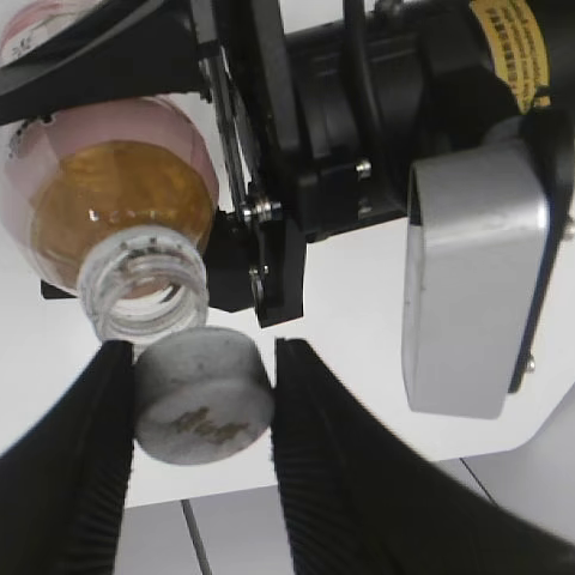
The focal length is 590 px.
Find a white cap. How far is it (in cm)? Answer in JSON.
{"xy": [200, 397], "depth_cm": 10.5}
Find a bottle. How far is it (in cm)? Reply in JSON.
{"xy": [120, 204], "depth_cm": 13.6}
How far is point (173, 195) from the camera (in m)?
0.144
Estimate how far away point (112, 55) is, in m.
0.137
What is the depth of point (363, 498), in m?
0.069
